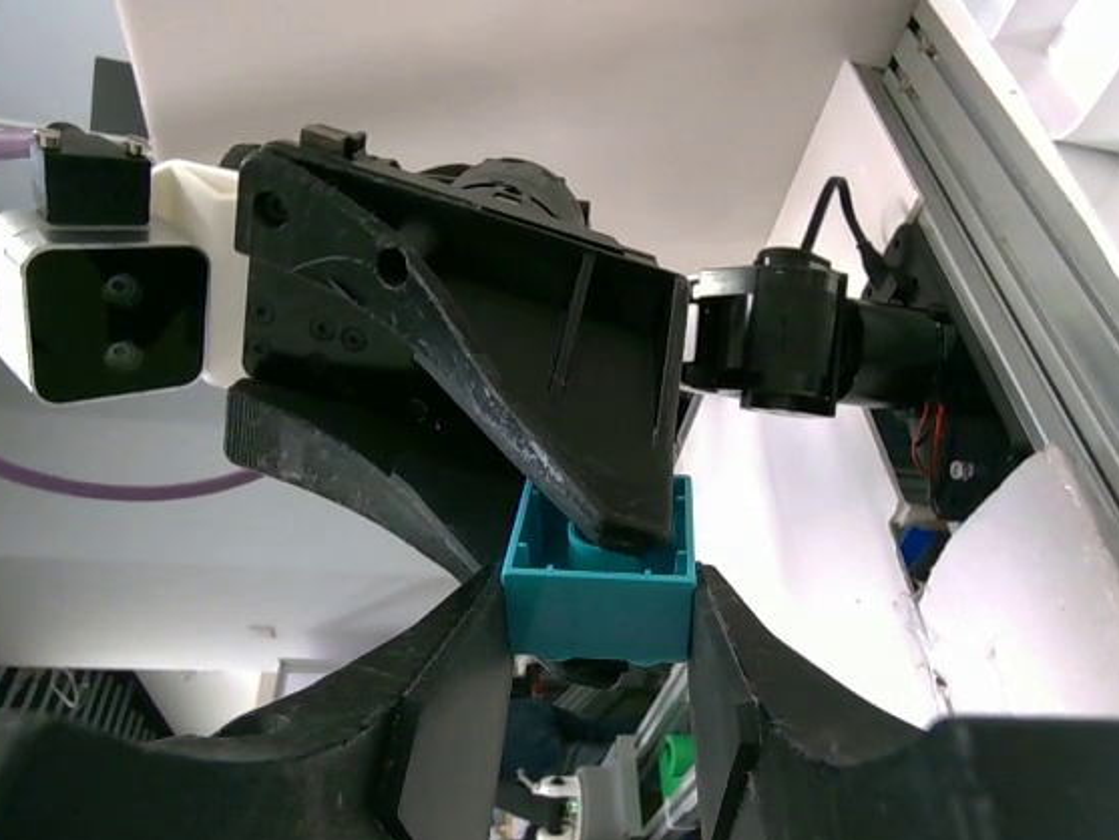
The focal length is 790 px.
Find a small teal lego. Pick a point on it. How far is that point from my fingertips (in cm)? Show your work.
Where the fingertips would meet: at (601, 578), depth ≈ 14.9 cm
Small teal lego: at (585, 601), depth ≈ 12.8 cm
Ahead = object depth − fingertip depth = 12.8 − 14.9 = -2.1 cm
Right of the fingertips ≈ -0.2 cm
Down from the fingertips ≈ 0.1 cm
Total distance = √(ahead² + right² + down²) = √((-2.1)² + (-0.2)² + 0.1²) = 2.1 cm
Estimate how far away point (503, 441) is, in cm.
14.7
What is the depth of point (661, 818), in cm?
89.3
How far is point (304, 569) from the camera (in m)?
2.956
